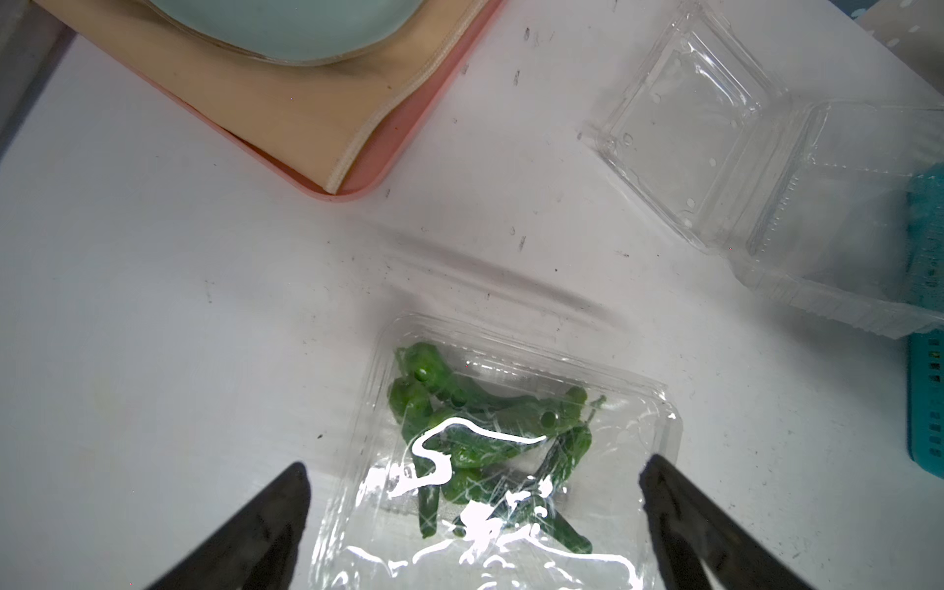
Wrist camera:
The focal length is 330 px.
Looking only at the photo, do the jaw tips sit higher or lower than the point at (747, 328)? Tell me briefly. The jaw tips are lower in the photo.
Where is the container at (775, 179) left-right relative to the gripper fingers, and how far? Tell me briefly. Close to 28.1 cm right.
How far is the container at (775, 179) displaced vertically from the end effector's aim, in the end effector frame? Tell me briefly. Moving 3.5 cm up aligns it.
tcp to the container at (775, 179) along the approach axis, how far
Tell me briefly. Close to 25.2 cm.
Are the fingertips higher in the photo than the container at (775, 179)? No.
